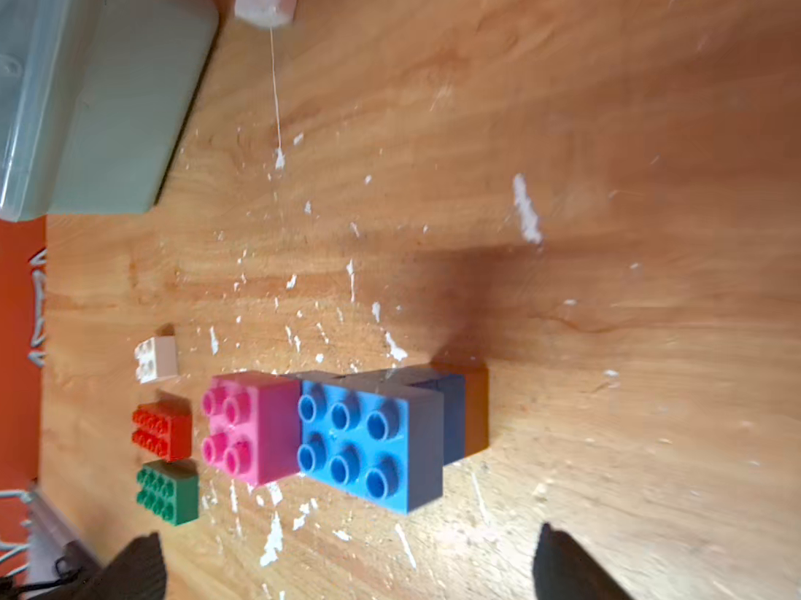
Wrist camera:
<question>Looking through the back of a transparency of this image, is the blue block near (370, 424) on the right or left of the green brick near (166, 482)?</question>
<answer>Left.</answer>
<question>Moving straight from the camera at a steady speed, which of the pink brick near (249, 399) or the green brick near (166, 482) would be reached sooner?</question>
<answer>The pink brick.</answer>
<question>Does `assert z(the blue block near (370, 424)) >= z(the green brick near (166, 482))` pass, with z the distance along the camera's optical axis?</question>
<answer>No.</answer>
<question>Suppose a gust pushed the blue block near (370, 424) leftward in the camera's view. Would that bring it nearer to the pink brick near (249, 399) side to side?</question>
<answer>Yes.</answer>
